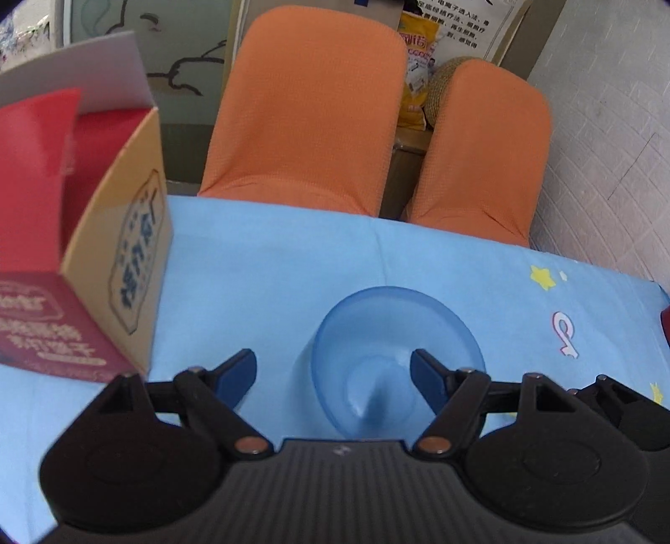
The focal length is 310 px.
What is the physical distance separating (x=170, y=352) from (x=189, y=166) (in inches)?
51.30

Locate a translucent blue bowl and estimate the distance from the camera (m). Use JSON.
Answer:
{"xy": [397, 335], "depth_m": 0.195}

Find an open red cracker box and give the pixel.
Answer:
[63,250]

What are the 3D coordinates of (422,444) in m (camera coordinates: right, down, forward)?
(0.017, 0.036, 0.060)

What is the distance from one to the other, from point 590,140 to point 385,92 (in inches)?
26.04

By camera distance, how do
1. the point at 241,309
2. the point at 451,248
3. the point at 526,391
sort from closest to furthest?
the point at 526,391
the point at 241,309
the point at 451,248

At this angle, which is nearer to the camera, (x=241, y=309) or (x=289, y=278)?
(x=241, y=309)

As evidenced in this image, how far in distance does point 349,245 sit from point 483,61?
64.8cm

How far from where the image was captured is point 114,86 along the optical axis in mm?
98

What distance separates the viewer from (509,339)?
24.0 centimetres

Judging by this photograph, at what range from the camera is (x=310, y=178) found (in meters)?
0.645

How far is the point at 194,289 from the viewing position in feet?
0.643

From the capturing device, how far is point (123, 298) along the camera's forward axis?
12.3 cm

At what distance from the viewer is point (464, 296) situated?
255mm

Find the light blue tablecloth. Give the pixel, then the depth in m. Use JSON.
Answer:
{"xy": [272, 272], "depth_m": 0.221}

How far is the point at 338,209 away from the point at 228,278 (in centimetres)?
46.5

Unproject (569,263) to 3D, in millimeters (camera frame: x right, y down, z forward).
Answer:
(304, -20, 346)

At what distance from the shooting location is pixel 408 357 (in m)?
0.201

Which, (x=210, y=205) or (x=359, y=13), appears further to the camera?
(x=359, y=13)

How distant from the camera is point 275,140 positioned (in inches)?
23.27
